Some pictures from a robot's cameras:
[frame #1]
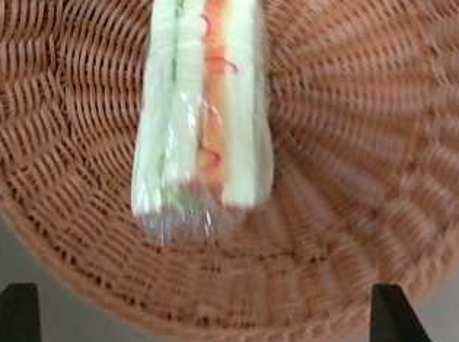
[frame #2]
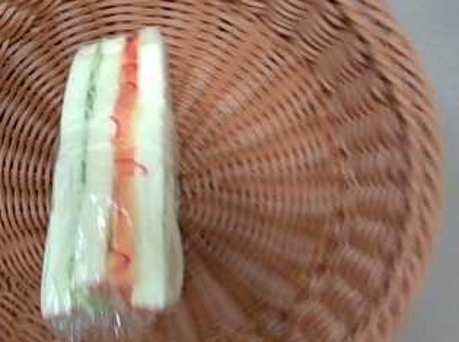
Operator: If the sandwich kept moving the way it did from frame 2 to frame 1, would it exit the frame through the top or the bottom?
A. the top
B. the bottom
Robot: A
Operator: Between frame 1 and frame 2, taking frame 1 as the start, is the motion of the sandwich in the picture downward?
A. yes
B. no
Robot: A
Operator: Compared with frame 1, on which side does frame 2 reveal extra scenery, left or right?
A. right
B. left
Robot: A
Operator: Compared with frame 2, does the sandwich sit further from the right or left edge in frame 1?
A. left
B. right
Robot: A
